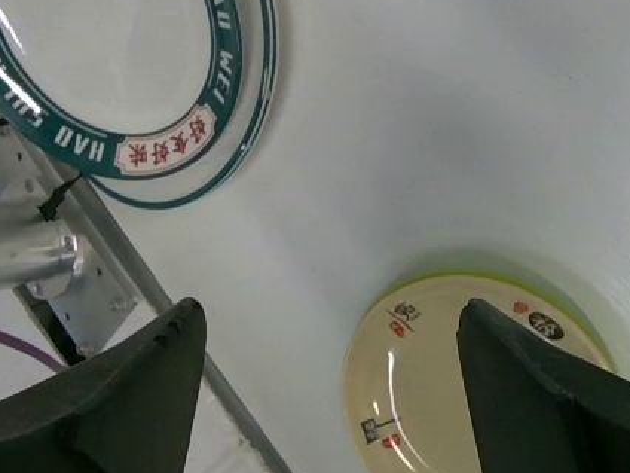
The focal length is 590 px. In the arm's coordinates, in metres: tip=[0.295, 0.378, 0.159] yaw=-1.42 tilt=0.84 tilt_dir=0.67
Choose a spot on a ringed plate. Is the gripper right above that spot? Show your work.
Ringed plate: pixel (257, 24)
Spot straight below the gripper: (493, 226)
Error right in the picture: about -0.136 m
Error up in the picture: about 0.110 m
Picture right, in the arm's axes = (cos(yaw), sin(yaw)) = (cos(-1.42), sin(-1.42)) = (0.150, -0.989)
Picture up, in the arm's axes = (-sin(yaw), cos(yaw)) = (0.989, 0.150)
Move = error right * picture right + error up * picture up = -0.136 * (0.150, -0.989) + 0.110 * (0.989, 0.150) = (0.088, 0.151) m
New position = tip + move = (0.295, 0.378) + (0.088, 0.151) = (0.383, 0.529) m
Distance to move = sqrt(0.088^2 + 0.151^2) = 0.175 m
Lined up (within 0.02 m)? 0.175 >= 0.02, so no
